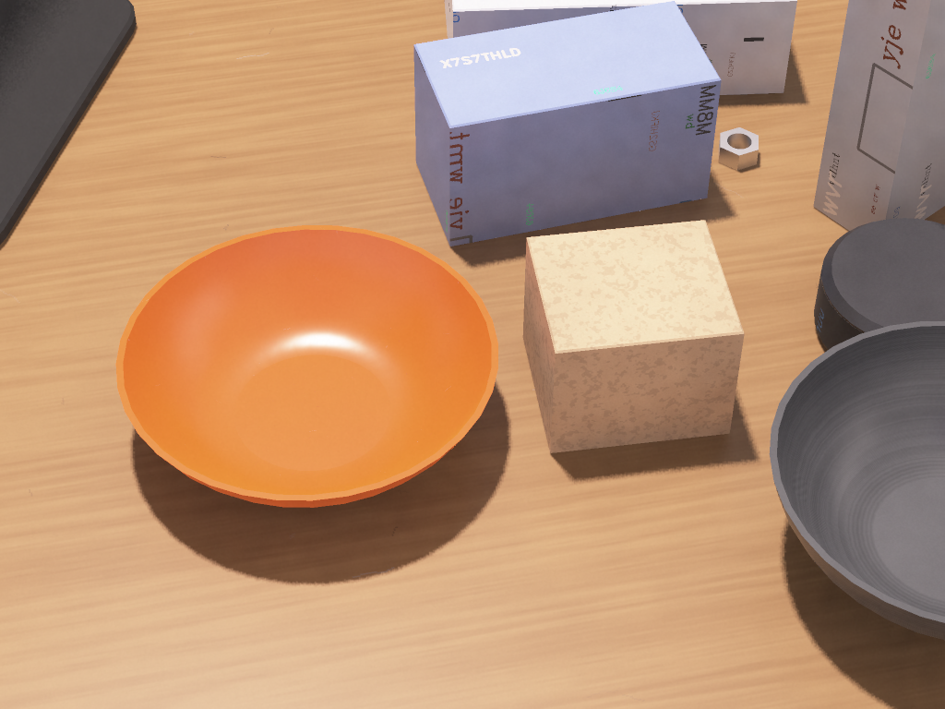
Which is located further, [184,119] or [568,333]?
[184,119]

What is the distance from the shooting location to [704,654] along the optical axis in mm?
803

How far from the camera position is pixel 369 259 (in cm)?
91.6

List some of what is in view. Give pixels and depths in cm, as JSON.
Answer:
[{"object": "box", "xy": [564, 121], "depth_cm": 93.0}]

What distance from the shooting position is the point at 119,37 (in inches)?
41.97

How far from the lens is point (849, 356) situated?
854 mm

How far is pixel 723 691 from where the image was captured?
2.593 feet

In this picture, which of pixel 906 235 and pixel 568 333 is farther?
pixel 906 235

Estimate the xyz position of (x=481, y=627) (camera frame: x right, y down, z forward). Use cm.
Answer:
(0.4, 11.1, 81.1)

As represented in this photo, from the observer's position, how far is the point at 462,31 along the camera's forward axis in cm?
100.9

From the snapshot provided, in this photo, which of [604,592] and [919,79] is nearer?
[604,592]

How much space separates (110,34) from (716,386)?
0.407m

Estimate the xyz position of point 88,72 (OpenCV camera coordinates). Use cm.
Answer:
(-20.1, -14.7, 104.4)

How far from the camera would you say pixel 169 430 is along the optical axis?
0.858 m

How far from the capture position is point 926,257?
0.914 m

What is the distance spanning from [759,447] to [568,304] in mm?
110

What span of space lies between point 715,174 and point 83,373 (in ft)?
1.083

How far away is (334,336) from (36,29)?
0.282 metres
